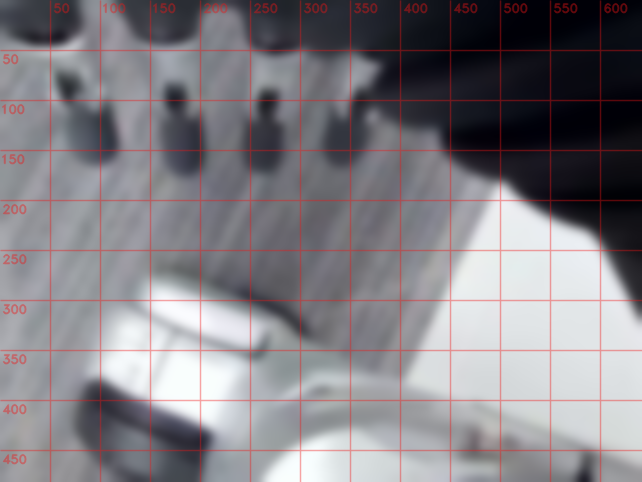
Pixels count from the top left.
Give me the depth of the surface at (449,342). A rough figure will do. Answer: ~637mm
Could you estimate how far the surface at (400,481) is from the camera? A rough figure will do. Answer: ~109mm
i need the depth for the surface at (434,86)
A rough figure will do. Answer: ~61mm
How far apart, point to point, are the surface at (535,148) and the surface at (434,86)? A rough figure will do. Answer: ~14mm
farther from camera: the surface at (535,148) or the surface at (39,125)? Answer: The surface at (39,125)
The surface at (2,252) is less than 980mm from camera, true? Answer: Yes
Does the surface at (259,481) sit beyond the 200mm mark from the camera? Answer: No
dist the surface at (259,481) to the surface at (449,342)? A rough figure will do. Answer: ~516mm
